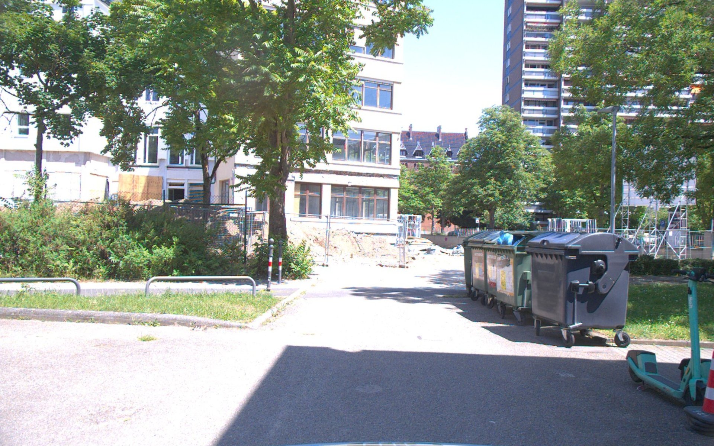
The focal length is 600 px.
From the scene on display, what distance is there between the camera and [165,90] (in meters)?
16.4

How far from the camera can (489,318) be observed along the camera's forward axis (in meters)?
10.8

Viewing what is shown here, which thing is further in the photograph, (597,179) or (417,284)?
(597,179)

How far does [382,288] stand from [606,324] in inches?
358

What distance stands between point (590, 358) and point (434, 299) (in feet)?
20.6

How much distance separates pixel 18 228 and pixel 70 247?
1.18 metres

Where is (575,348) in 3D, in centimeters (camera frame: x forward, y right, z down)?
(770, 273, 157)

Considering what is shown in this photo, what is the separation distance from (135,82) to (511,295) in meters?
11.1

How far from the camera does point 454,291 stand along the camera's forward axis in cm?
1610

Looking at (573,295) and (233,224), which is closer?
(573,295)

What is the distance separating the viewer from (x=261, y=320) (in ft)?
30.5

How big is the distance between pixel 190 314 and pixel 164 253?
6.02 metres

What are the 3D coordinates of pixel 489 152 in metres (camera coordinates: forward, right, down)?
(56.63, 11.99, -6.03)

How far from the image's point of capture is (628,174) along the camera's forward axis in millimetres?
21081

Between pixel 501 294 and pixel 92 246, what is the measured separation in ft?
31.3

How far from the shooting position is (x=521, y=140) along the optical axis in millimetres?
59206

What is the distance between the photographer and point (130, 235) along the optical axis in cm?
1493

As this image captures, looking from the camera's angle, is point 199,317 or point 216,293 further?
point 216,293

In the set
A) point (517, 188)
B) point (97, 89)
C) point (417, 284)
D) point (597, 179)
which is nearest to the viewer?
point (97, 89)

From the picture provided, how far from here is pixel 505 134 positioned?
55113mm

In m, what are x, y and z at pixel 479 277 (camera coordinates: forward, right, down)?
(12.78, 2.49, 1.17)

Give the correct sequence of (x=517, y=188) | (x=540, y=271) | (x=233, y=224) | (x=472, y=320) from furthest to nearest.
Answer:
(x=517, y=188)
(x=233, y=224)
(x=472, y=320)
(x=540, y=271)

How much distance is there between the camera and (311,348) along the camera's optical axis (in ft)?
25.2
